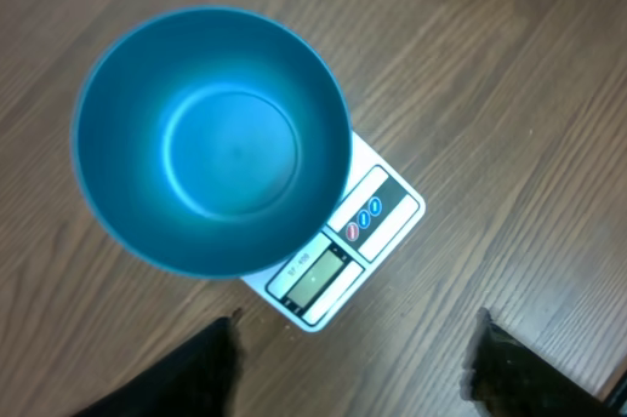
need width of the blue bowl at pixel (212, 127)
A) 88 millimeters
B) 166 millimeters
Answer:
B
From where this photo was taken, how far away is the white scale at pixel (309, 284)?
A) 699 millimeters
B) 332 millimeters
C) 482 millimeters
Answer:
B
